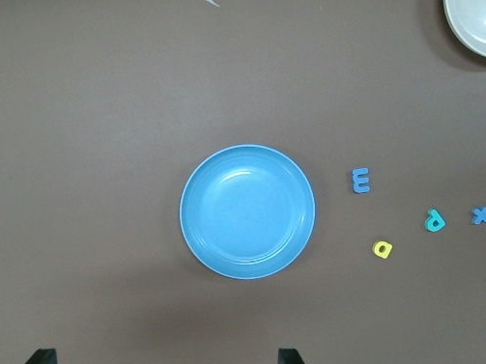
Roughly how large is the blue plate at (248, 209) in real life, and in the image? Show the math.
Actual span ≈ 19.6 cm
Opposite edges: (180, 211), (314, 211)
Apparent span = 314 - 180 = 134 px
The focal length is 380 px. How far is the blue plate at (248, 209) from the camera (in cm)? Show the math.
Depth = focal length · actual span / apparent span = 380 · 19.6 / 134 = 55.6 cm
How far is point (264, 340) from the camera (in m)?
0.59
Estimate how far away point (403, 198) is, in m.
0.57
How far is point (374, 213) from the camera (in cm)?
57.3
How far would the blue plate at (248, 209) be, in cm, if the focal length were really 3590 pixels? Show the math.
Depth = focal length · actual span / apparent span = 3590 · 19.6 / 134 = 525.1 cm
